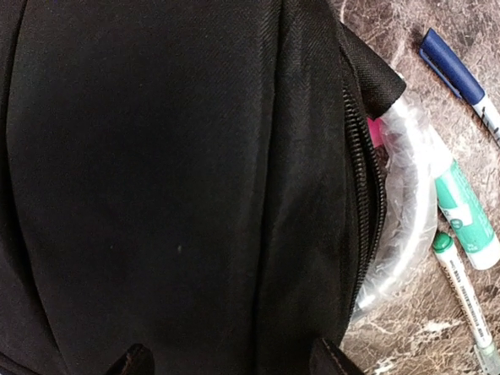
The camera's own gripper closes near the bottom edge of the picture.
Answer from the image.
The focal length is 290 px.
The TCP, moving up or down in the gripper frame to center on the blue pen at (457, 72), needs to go 4.1 inches up.
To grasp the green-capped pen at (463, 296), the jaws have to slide right.
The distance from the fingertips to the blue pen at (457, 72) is 6.2 inches.
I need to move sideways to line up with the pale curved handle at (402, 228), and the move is 2.7 inches to the right.
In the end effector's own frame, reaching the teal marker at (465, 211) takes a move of 4.2 inches to the right, 1.7 inches up and 1.2 inches forward.
